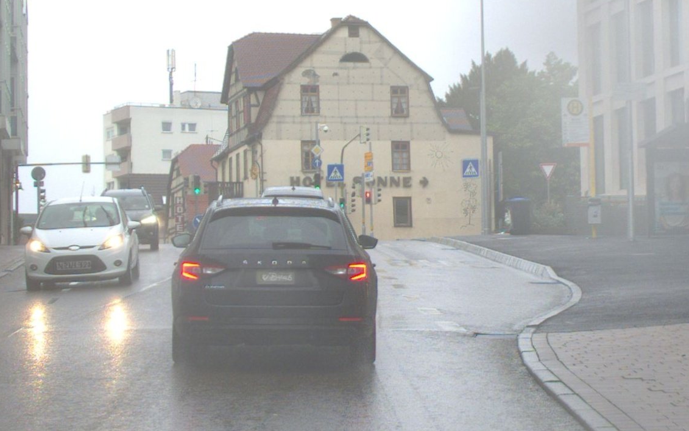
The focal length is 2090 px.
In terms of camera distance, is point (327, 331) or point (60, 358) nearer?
point (327, 331)

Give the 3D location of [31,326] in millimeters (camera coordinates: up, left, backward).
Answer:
(-1257, 3572, -23898)

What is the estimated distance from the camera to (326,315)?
55.8 feet

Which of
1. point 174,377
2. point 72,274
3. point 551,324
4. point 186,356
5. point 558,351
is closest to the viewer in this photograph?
point 174,377

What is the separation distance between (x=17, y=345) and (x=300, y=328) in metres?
4.70

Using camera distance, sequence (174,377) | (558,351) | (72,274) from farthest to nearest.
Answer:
(72,274) > (558,351) > (174,377)

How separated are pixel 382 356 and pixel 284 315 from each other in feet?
3.36

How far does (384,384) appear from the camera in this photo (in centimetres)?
1619

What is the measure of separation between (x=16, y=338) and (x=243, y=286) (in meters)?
4.82

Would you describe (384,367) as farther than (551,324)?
No

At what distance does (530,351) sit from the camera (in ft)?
66.7

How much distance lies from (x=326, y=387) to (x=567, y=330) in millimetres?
6100

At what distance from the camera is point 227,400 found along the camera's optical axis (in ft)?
56.2

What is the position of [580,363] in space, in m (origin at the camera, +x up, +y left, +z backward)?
(-1.26, -2.02, -17.82)

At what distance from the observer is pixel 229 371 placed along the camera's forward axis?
1722cm

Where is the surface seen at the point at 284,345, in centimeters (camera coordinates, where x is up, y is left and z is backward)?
(-106, 50, -1724)

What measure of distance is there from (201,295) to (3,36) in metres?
47.5

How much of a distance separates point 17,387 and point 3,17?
158 feet

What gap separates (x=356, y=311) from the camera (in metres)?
17.1

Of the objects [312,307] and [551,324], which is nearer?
[312,307]

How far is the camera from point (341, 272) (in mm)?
17088

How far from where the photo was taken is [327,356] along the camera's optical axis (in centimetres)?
1710

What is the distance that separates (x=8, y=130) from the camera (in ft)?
216
